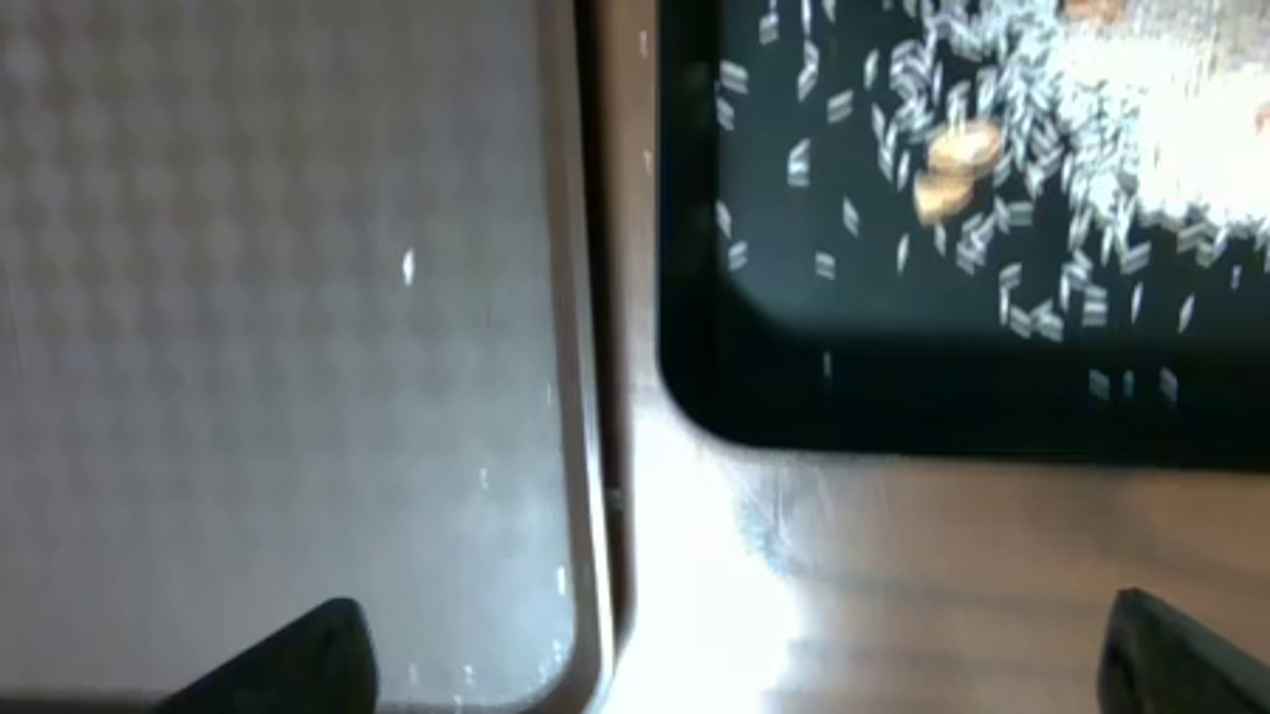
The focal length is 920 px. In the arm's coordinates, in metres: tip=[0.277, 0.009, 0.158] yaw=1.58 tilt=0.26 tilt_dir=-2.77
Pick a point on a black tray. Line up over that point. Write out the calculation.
Black tray: at (870, 359)
Where the gripper would land: (779, 357)
Gap right in the image ≈ 0.026 m
Gap up in the image ≈ 0.001 m
Image right, in the arm's axes = (cos(yaw), sin(yaw)) = (cos(1.58), sin(1.58)) = (-0.009, 1.000)
Image up, in the arm's axes = (-sin(yaw), cos(yaw)) = (-1.000, -0.009)
Move = gap right · image right + gap up · image up = 0.026 · (-0.009, 1.000) + 0.001 · (-1.000, -0.009) = (-0.001, 0.026) m
Target = tip + move = (0.277, 0.009) + (-0.001, 0.026) = (0.276, 0.035) m
Distance to move = √((-0.001)² + 0.026²) = 0.026 m
Already lined up (within 0.02 m)? 0.026 ≥ 0.02, so no
